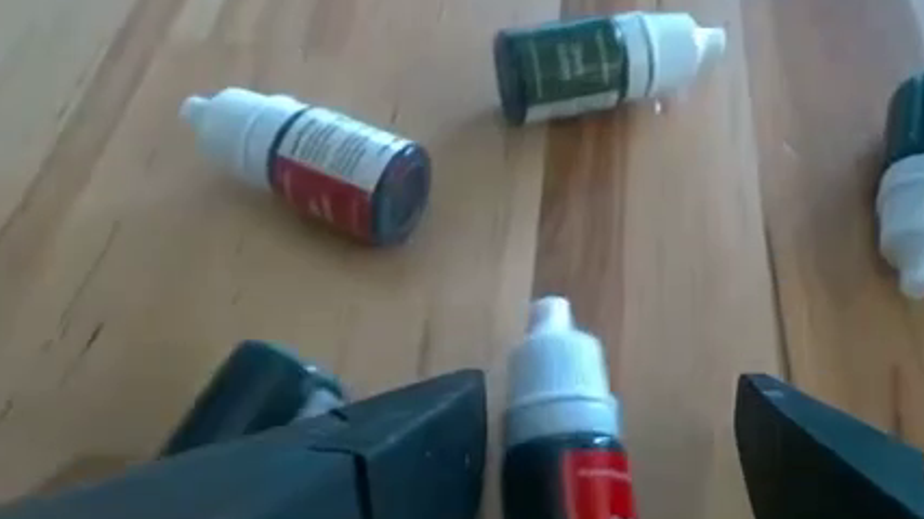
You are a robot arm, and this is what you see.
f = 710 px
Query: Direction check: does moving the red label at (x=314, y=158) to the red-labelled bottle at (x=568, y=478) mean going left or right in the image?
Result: Right.
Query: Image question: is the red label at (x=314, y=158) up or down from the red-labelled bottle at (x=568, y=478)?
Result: Up.
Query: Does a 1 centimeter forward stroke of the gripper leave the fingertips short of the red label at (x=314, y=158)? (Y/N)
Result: Y.
